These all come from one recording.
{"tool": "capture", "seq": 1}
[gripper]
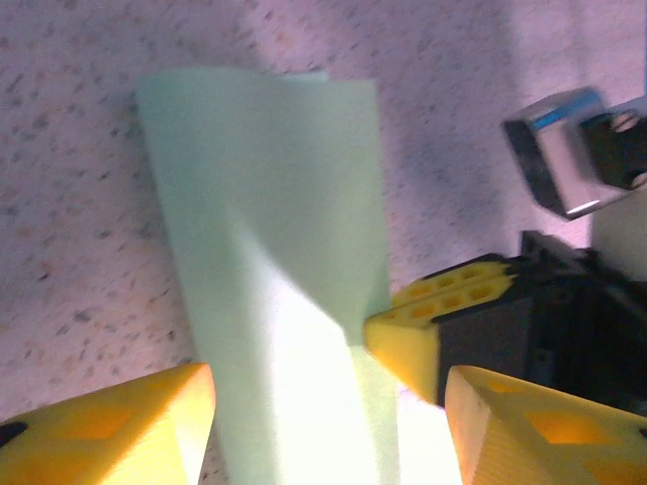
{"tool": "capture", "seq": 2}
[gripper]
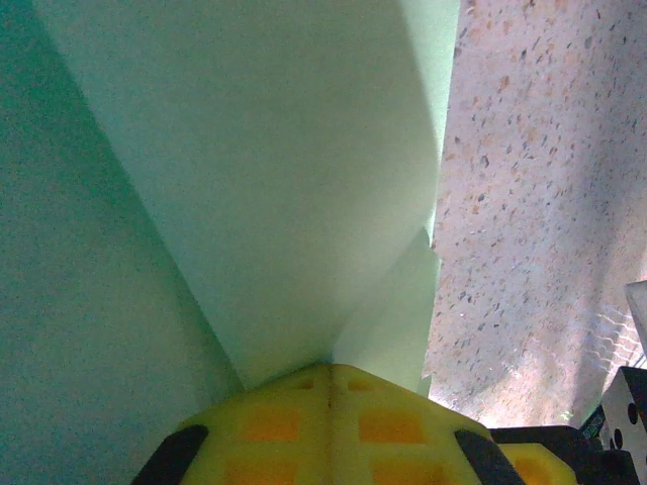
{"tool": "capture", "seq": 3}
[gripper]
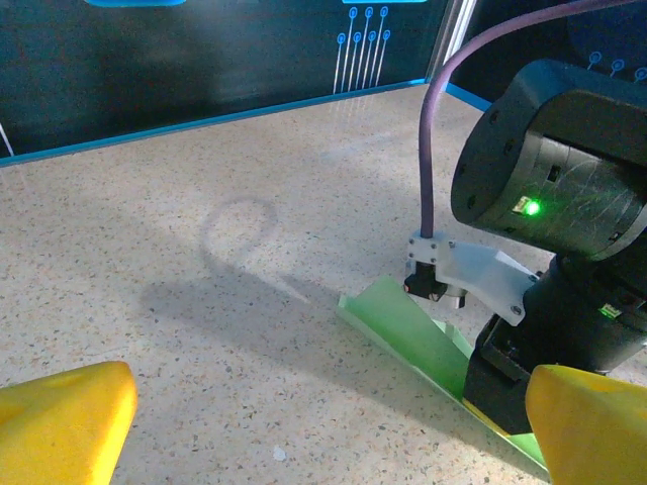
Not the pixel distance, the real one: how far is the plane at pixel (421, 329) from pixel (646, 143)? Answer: 19.9 cm
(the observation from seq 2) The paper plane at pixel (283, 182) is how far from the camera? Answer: 6.6 cm
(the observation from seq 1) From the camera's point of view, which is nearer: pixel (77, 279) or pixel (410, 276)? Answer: pixel (77, 279)
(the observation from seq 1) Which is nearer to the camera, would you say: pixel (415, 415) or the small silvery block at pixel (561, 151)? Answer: the small silvery block at pixel (561, 151)
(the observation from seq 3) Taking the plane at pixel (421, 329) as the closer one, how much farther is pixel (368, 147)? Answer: 27.0 cm
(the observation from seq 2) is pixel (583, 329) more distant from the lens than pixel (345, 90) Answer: yes
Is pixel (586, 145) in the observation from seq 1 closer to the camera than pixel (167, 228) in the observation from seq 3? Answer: yes
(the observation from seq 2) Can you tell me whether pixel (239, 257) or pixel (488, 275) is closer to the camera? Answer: pixel (239, 257)
